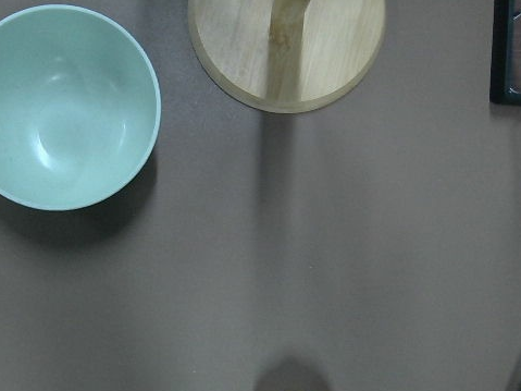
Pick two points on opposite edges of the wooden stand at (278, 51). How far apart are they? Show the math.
Physical size: about 13.6 cm
Opposite edges: (196, 51), (377, 51)
Apparent size = 377 - 196 = 181 px
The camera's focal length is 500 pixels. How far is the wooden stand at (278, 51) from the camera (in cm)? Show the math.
Distance from the camera = focal length * physical size / apparent size = 500 * 13.6 / 181 = 37.6 cm
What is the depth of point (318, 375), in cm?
38.1
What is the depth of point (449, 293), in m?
0.384
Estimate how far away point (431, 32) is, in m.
0.389
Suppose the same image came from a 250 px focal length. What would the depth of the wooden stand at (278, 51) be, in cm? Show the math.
Distance from the camera = focal length * physical size / apparent size = 250 * 13.6 / 181 = 18.8 cm
